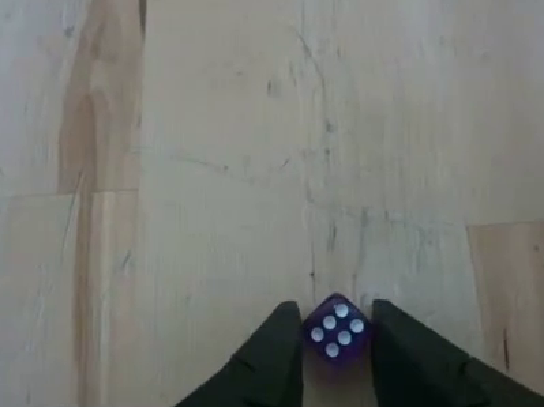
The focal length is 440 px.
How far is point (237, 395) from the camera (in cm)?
6.2
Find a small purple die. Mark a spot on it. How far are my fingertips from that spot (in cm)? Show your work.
Where the fingertips would meet: at (339, 317), depth ≈ 11.0 cm
Small purple die: at (334, 331), depth ≈ 10.1 cm
Forward = object depth - fingertip depth = 10.1 - 11.0 = -0.9 cm
Right of the fingertips ≈ -0.2 cm
Down from the fingertips ≈ 0.2 cm
Total distance = sqrt(forward^2 + right^2 + down^2) = sqrt((-0.9)^2 + (-0.2)^2 + 0.2^2) = 0.9 cm
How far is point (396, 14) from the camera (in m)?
0.133
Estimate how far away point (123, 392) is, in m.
0.106
